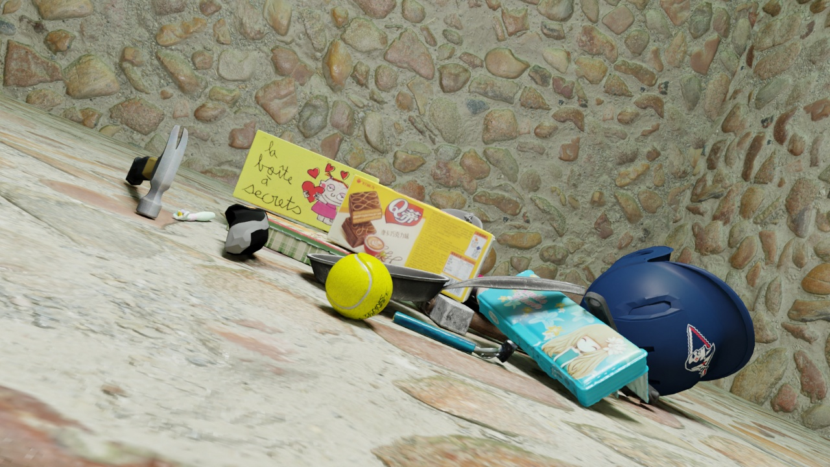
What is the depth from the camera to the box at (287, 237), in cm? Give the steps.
Opposite edges: (227, 210), (339, 258)
Real size across the view ≈ 19.5 cm
Size in pixels = √((339 − 227)² + (258 − 210)²) = 122 px
Focal length ≈ 600 px
Depth = focal length × real size ÷ size in pixels = 600 × 19.5 ÷ 122 = 95.9 cm
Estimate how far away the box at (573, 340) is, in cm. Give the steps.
Opposite edges: (481, 288), (647, 401)
Real size across the view ≈ 25.5 cm
Size in pixels = √((647 − 481)² + (401 − 288)²) = 201 px
Depth = focal length × real size ÷ size in pixels = 600 × 25.5 ÷ 201 = 76.1 cm
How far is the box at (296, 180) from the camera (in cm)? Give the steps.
Opposite edges: (255, 133), (378, 183)
Real size across the view ≈ 22.6 cm
Size in pixels = √((378 − 255)² + (183 − 133)²) = 133 px
Depth = focal length × real size ÷ size in pixels = 600 × 22.6 ÷ 133 = 102.0 cm
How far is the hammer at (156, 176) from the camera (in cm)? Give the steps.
Opposite edges: (176, 125), (138, 214)
Real size across the view ≈ 13.8 cm
Size in pixels = √((176 − 138)² + (214 − 125)²) = 97 px
Depth = focal length × real size ÷ size in pixels = 600 × 13.8 ÷ 97 = 85.4 cm
